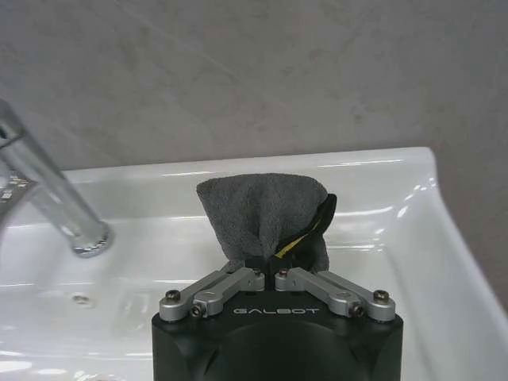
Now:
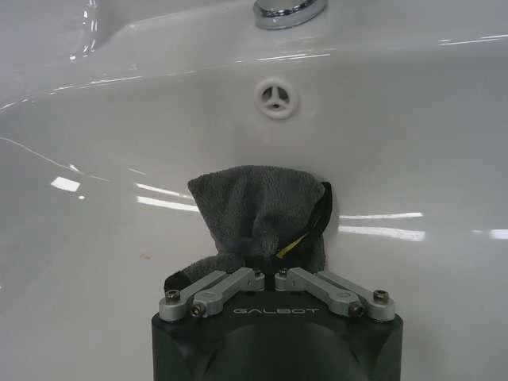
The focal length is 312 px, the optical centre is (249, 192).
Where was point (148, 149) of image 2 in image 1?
out of view
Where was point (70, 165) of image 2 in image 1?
out of view
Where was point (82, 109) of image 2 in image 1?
out of view
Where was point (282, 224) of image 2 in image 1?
moved
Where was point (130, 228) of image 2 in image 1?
out of view
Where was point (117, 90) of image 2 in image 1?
out of view
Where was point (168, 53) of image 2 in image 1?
out of view
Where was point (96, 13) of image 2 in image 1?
out of view
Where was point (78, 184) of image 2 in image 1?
out of view
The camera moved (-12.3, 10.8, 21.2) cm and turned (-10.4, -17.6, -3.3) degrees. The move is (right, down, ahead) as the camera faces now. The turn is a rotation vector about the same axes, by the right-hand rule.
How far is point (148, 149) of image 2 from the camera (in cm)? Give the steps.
Same point in image 1: out of view, so can't triangulate
Estimated depth ≈ 26.7 cm
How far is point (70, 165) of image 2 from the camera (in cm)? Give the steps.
Same point in image 1: out of view, so can't triangulate
Estimated depth ≈ 29.5 cm
